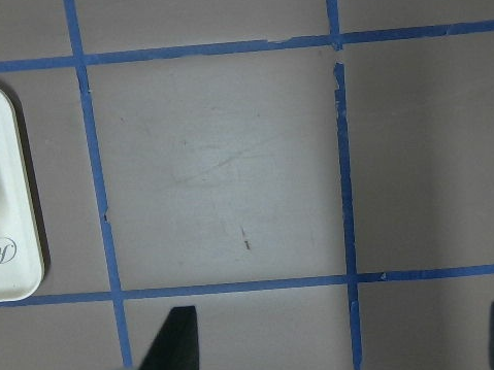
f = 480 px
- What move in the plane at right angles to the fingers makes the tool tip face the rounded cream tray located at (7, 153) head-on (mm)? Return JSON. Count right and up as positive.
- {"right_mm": -300, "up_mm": 14}
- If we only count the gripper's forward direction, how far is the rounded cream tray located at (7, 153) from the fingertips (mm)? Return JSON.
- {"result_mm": 300}
